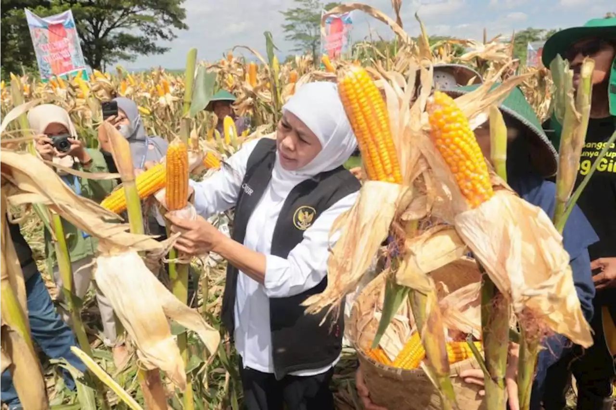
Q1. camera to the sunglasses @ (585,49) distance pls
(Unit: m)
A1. Roughly 1.460 m

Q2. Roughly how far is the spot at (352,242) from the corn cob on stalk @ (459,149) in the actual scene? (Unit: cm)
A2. Roughly 20.7 cm

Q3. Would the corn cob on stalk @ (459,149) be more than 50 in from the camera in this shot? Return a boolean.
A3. False

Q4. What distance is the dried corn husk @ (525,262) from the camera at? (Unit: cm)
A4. Roughly 78.8 cm

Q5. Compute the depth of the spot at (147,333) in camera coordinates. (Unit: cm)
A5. Roughly 85.8 cm

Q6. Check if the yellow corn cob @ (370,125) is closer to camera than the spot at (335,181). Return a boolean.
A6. True

